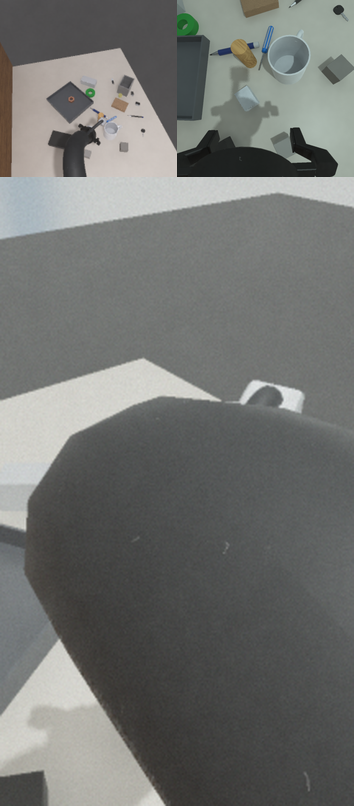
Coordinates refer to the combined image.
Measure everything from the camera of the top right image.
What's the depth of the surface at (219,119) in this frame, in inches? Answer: 13.5 in
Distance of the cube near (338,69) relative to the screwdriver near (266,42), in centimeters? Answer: 18.8 cm
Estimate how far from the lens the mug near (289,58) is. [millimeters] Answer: 333 mm
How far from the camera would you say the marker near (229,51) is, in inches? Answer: 13.9 in
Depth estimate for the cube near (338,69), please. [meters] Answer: 0.270 m
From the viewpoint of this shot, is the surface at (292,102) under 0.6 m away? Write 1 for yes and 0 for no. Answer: 1
